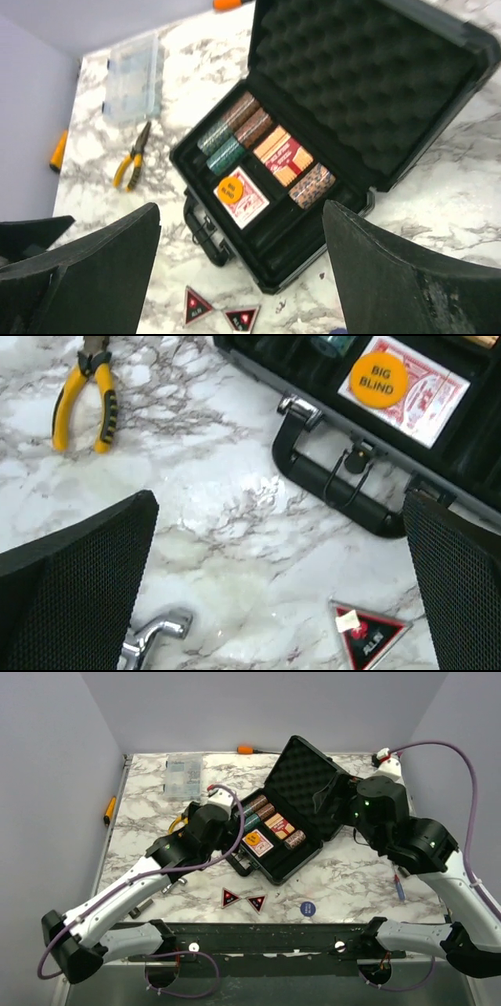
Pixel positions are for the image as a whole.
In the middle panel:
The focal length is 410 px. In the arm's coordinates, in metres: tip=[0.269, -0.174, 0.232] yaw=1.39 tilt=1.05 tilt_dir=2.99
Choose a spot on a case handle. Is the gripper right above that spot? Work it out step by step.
Case handle: at (336, 485)
Spot straight below the gripper: (304, 512)
Gap right in the image ≈ 0.027 m
Gap up in the image ≈ 0.022 m
Image right, in the arm's axes = (cos(yaw), sin(yaw)) = (cos(1.39), sin(1.39)) = (0.180, 0.984)
Image up, in the arm's axes = (-sin(yaw), cos(yaw)) = (-0.984, 0.180)
Move = gap right × image right + gap up × image up = 0.027 × (0.180, 0.984) + 0.022 × (-0.984, 0.180) = (-0.017, 0.031) m
New position = tip + move = (0.269, -0.174) + (-0.017, 0.031) = (0.252, -0.143) m
Distance to move = √((-0.017)² + 0.031²) = 0.035 m
Lined up (within 0.02 m)? 0.035 ≥ 0.02, so no
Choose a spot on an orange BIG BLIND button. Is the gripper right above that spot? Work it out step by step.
Orange BIG BLIND button: at (378, 377)
Spot straight below the gripper: (304, 512)
Gap right in the image ≈ 0.064 m
Gap up in the image ≈ 0.111 m
Image right, in the arm's axes = (cos(yaw), sin(yaw)) = (cos(1.39), sin(1.39)) = (0.180, 0.984)
Image up, in the arm's axes = (-sin(yaw), cos(yaw)) = (-0.984, 0.180)
Move = gap right × image right + gap up × image up = 0.064 × (0.180, 0.984) + 0.111 × (-0.984, 0.180) = (-0.098, 0.083) m
New position = tip + move = (0.269, -0.174) + (-0.098, 0.083) = (0.171, -0.091) m
Distance to move = √((-0.098)² + 0.083²) = 0.128 m
Lined up (within 0.02 m)? 0.128 ≥ 0.02, so no
